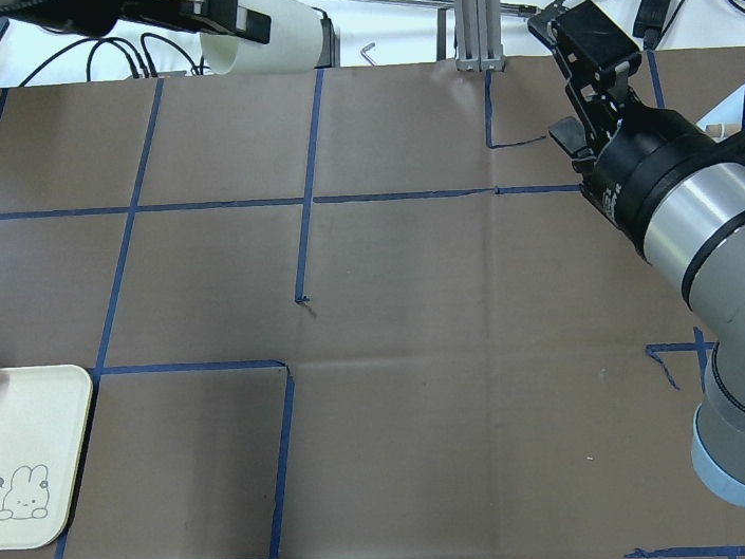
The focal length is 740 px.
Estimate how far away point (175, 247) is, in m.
0.979
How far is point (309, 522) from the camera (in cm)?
81.2
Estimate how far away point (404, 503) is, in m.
0.815
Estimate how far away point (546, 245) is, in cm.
94.6
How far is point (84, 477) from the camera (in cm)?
84.8
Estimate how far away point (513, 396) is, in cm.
86.1
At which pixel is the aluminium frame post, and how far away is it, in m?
(478, 10), 0.974 m
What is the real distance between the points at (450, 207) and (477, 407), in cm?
28.6
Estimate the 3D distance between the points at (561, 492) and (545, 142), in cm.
48.8
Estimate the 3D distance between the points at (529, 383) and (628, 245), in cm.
22.8
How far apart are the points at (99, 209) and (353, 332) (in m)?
0.413
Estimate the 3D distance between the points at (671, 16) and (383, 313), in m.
0.718
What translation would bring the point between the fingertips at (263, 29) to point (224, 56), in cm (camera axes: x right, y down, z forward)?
-4.5, 0.6, 3.9
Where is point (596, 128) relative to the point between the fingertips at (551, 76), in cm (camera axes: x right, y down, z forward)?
2.2, 5.9, -6.7
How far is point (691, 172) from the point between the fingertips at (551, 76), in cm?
17.3
